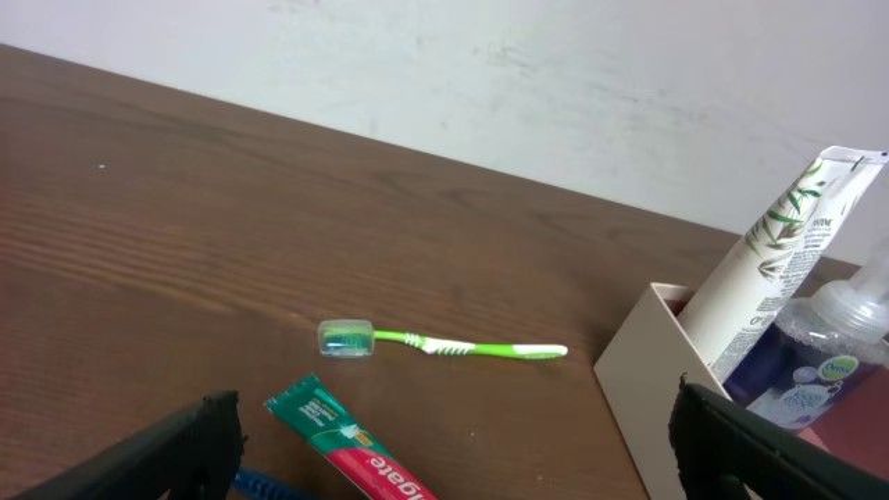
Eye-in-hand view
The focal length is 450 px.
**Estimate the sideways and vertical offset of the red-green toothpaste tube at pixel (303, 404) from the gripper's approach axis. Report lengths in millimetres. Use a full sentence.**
In the gripper's own frame, pointing the fingers straight at the red-green toothpaste tube at pixel (303, 404) calls for a shift of 83 mm to the left and 120 mm down.

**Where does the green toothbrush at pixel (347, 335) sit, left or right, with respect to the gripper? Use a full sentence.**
In the photo, the green toothbrush at pixel (347, 335) is found to the left of the gripper.

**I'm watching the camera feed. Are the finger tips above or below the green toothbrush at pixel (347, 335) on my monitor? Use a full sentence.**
The finger tips appear below the green toothbrush at pixel (347, 335) in the photo.

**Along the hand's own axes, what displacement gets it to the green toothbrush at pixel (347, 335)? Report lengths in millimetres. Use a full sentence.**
The fingertips will meet the green toothbrush at pixel (347, 335) after a gripper-frame move of 68 mm to the left, 114 mm down and 179 mm forward.

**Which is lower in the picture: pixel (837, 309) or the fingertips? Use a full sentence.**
In the picture, the fingertips appear lower than pixel (837, 309).

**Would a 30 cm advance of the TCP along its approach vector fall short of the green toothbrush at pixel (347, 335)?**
no

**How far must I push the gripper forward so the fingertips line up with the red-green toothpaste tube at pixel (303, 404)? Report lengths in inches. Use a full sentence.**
Projected onto the approach axis, the distance from the fingertips to the red-green toothpaste tube at pixel (303, 404) comes to 4.8 in.

